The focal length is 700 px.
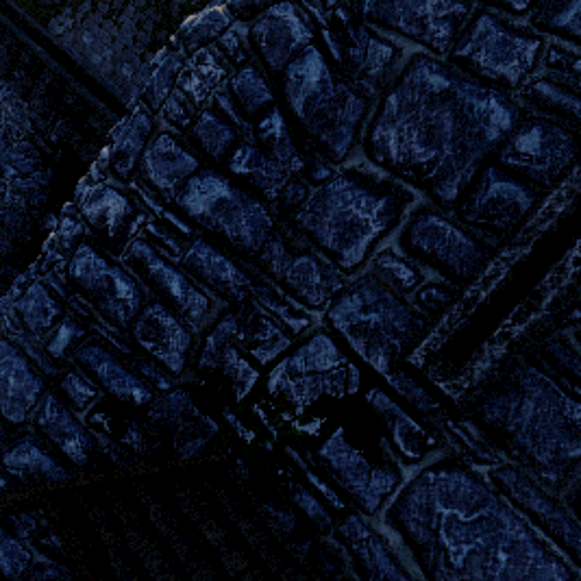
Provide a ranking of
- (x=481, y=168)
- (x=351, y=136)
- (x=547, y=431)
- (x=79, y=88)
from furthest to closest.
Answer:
(x=79, y=88)
(x=351, y=136)
(x=481, y=168)
(x=547, y=431)

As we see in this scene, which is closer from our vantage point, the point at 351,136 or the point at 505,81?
the point at 505,81

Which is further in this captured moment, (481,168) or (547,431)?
(481,168)

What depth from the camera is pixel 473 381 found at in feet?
16.6

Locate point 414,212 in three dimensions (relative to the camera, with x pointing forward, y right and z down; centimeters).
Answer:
(582, 88, -51)

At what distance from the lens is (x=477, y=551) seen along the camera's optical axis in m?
4.79

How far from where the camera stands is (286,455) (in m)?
5.78

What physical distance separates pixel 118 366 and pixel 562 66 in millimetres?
4104

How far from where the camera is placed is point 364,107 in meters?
6.34

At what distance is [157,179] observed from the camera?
6.61m

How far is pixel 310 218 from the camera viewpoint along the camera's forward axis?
6.32 metres

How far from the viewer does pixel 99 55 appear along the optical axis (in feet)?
42.7

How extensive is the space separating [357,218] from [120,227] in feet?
7.24

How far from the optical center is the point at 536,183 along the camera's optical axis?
17.7 feet

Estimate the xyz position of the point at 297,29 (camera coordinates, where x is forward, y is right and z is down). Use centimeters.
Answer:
(661, -3, -209)

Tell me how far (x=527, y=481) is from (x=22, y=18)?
45.1ft

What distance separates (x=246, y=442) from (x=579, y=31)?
146 inches

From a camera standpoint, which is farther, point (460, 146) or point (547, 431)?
point (460, 146)

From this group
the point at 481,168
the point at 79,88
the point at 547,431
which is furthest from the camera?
the point at 79,88

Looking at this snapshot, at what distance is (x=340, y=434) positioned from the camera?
5.58 meters

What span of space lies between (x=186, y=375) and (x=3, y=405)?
1999 millimetres

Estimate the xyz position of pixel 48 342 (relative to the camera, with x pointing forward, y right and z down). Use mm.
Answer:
(6715, -2415, 519)

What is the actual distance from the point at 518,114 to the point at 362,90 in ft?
4.39
